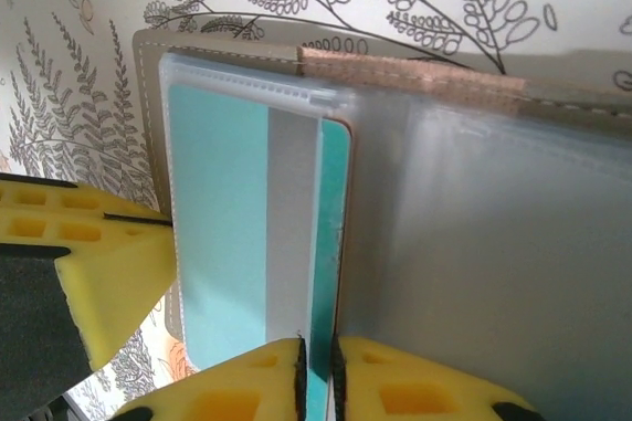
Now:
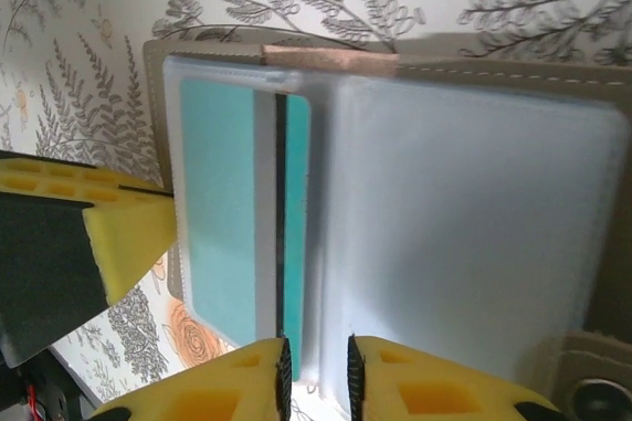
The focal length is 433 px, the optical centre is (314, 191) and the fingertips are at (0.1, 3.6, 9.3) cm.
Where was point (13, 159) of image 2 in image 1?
out of view
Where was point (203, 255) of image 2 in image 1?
[205, 300]
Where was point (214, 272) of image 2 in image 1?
[217, 319]
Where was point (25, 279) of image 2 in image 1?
out of view
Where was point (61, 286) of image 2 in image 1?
[27, 355]
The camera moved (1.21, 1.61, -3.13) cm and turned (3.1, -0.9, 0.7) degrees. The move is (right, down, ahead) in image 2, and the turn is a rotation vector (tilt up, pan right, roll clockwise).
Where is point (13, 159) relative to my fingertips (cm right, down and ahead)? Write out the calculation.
In image 1: out of view, so can't triangulate
Depth ≈ 15.3 cm
Right of the camera ≈ -10.8 cm
Down from the camera ≈ -1.2 cm
From the fingertips = (right, down, depth) - fingertips = (-10.8, -1.2, 15.3) - (0.1, 3.6, 9.3) = (-10.9, -4.8, 6.0) cm
Between the fingers? no
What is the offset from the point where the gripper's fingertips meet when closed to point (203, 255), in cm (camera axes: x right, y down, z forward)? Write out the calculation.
In image 1: (205, 300)
Lens distortion: small
Corrected for the turn = (205, 300) rotated by (-3.1, 0.9, -0.7) degrees = (212, 326)
Parallax in y = 326 - 255 = 71 px
Pixels from centre = 326 - 191 = 135 px
Depth = (focal length × move down - pixels from centre × move ahead) / parallax = (433 × 1.61 - 135 × (-3.13)) / 71 = (697.13 - (-422.55)) / 71 = 1119.68 / 71 = 15.8 cm
Right of the camera = (x - centre x) × depth / focal length = (203 - 314) × 15.8 / 433 = -4.1 cm
Down from the camera = (y - centre y) × depth / focal length = (255 - 191) × 15.8 / 433 = 2.3 cm
From the fingertips = (right, down, depth) - fingertips = (-4.1, 2.3, 15.8) - (0.1, 3.6, 9.3) = (-4.2, -1.3, 6.5) cm
Between the fingers? no
